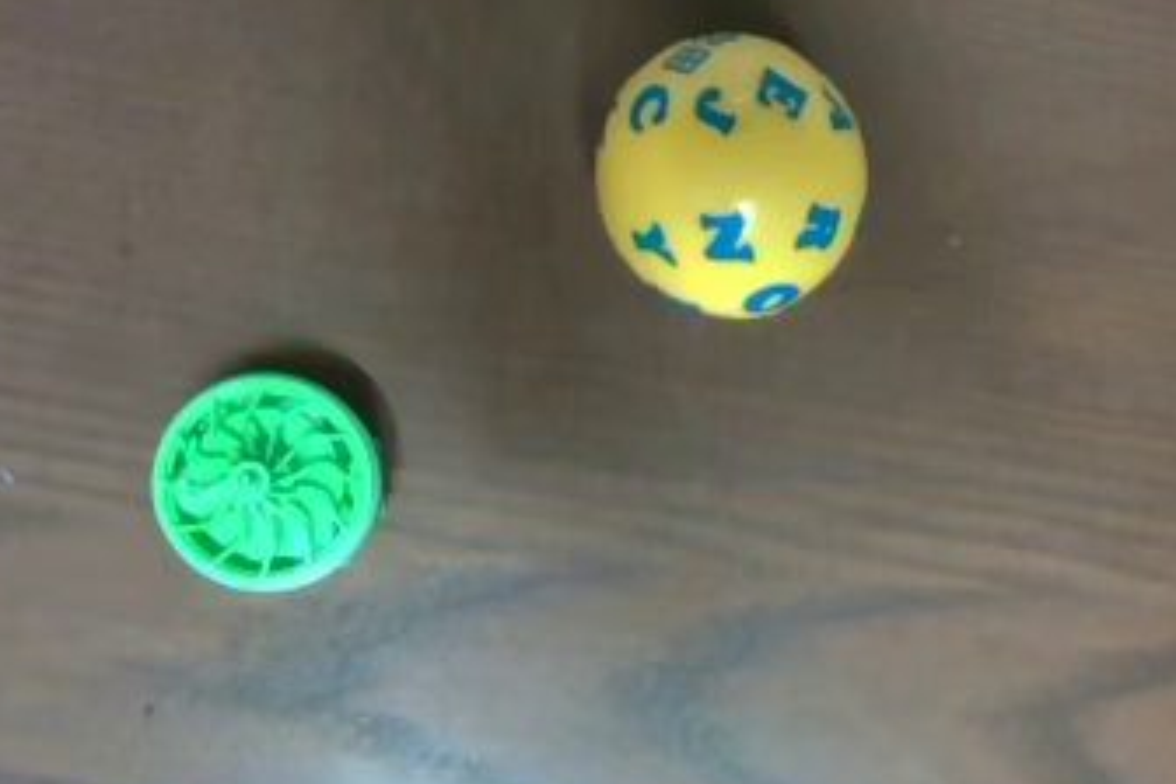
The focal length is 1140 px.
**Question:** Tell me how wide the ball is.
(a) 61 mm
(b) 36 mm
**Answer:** a

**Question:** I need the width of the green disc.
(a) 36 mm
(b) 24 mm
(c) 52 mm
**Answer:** c

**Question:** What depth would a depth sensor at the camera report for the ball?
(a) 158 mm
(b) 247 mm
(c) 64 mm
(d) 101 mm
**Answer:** b

